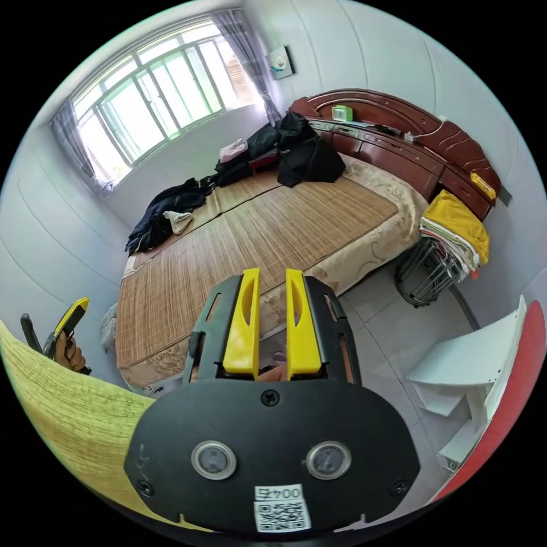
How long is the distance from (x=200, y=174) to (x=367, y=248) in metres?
2.144

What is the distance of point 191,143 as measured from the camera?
137.3 cm

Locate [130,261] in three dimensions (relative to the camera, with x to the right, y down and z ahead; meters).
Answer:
(-1.200, -0.145, 1.009)

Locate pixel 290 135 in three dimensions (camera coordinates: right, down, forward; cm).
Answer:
(11.0, -99.1, 85.0)

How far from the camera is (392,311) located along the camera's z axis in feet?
2.809

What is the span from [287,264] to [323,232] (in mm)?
231

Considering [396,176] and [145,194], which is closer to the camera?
[396,176]

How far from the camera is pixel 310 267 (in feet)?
1.991

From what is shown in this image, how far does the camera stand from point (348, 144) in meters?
0.835

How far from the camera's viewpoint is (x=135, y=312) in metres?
0.733

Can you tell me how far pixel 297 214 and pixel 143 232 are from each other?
49.83 inches

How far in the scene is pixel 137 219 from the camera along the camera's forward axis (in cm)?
174.2

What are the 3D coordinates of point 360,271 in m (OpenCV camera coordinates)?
(0.367, -0.031, 0.632)

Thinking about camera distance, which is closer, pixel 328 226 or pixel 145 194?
pixel 328 226

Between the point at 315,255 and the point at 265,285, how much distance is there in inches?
9.11

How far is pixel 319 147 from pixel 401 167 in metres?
0.504

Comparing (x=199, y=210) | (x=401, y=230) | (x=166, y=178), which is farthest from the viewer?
(x=166, y=178)

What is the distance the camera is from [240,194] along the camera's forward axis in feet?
3.353

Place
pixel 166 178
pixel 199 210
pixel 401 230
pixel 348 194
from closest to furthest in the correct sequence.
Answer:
pixel 401 230 → pixel 348 194 → pixel 199 210 → pixel 166 178

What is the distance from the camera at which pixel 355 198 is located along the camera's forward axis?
75.3 cm

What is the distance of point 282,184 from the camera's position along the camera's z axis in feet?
3.166

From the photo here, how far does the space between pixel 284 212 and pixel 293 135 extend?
0.643m
